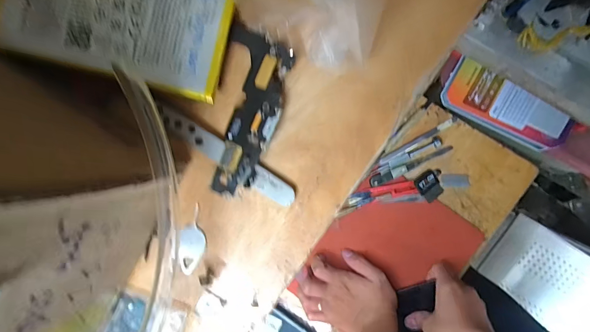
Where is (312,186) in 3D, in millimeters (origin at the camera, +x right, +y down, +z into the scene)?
(8, 9, 150)

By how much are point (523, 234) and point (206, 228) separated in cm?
82.2

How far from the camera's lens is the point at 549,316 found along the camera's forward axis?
764 mm

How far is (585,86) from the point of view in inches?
11.34

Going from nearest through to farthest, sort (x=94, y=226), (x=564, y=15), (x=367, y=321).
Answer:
(x=94, y=226) → (x=564, y=15) → (x=367, y=321)

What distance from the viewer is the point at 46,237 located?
8.7cm

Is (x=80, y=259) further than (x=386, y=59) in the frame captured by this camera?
No

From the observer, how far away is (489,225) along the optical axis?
51.0cm

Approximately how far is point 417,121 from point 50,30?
1.551 feet

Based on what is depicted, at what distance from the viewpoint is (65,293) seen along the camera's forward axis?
0.369ft

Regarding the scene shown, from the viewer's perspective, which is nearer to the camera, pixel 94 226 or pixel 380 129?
pixel 94 226

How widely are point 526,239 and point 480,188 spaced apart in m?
0.369

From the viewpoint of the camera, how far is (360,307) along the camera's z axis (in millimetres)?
496

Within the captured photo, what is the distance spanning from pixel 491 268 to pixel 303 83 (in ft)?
2.636

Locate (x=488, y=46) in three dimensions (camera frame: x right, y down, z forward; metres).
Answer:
(0.166, -0.103, 0.295)

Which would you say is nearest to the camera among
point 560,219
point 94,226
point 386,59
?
point 94,226

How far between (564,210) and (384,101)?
1094 millimetres

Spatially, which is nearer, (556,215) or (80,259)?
(80,259)

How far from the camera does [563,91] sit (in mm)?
292

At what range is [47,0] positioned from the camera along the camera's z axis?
133 millimetres

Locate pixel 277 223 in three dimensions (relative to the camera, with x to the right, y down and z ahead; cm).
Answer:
(-0.8, 2.5, 15.2)

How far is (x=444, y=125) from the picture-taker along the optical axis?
511 millimetres

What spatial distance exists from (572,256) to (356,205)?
58.0cm
